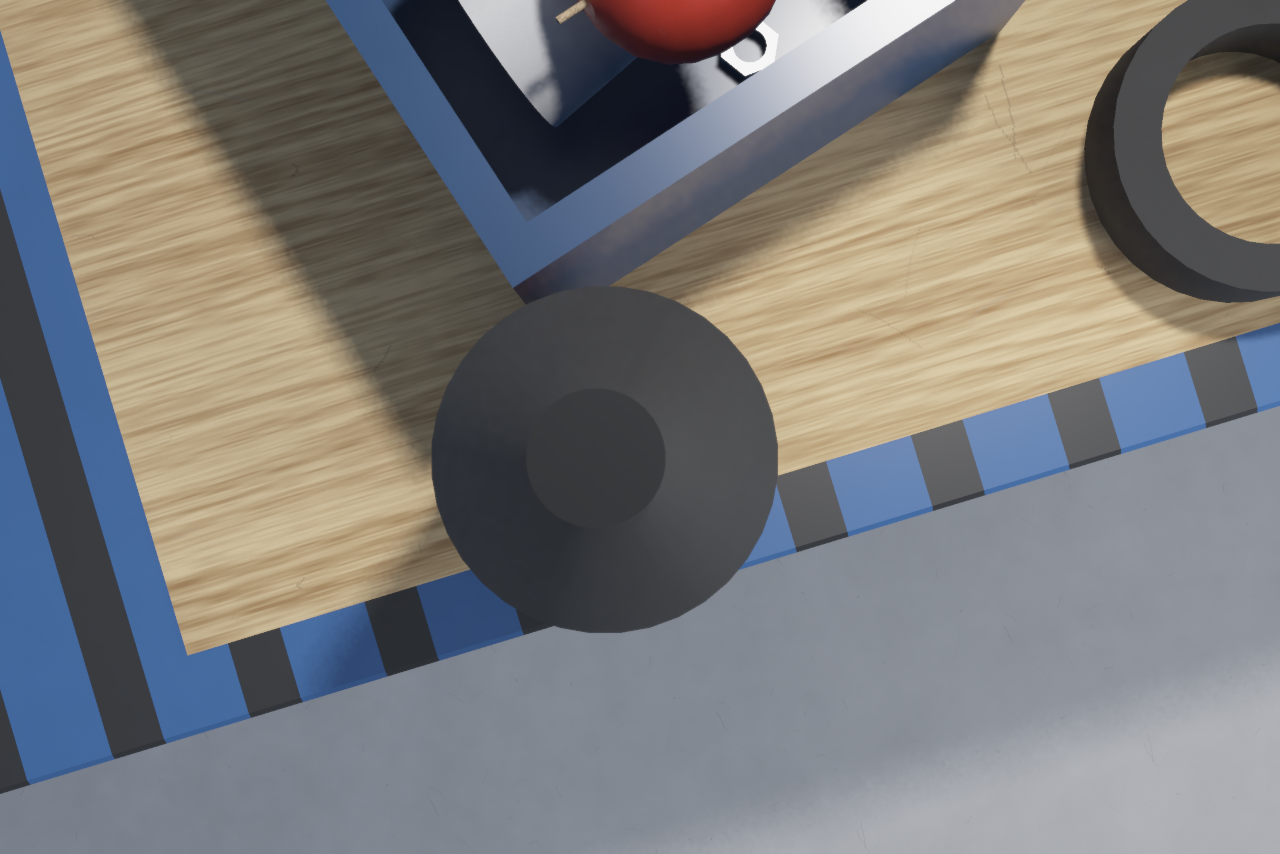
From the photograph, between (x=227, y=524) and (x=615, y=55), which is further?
(x=227, y=524)

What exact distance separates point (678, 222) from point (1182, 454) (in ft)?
3.266

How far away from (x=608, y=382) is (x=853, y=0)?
32.9 centimetres

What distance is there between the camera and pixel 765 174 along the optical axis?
717mm

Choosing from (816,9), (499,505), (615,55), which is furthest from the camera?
(816,9)

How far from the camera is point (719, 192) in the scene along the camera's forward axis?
0.679 metres

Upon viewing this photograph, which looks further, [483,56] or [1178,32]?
[483,56]

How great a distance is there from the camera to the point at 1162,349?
749mm

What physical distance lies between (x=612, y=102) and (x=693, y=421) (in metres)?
0.296

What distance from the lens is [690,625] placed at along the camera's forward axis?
159.2cm

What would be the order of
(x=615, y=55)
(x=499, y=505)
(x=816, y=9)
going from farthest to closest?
(x=816, y=9) → (x=615, y=55) → (x=499, y=505)

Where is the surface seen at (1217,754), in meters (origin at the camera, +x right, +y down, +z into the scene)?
(0.448, 0.254, 1.587)

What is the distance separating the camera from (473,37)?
0.750 meters

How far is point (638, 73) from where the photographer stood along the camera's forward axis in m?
0.749

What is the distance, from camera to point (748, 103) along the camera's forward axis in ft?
1.907

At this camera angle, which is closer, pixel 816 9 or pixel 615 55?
pixel 615 55

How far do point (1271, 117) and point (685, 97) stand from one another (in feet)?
0.706

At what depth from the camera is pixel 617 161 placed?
2.456ft

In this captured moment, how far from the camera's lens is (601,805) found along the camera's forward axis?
1590mm

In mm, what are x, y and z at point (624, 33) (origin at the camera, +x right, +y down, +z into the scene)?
(-5, -117, 607)

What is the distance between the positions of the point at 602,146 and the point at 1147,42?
196mm

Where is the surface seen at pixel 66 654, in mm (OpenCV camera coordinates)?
(-210, 83, 750)

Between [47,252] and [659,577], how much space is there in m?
0.356
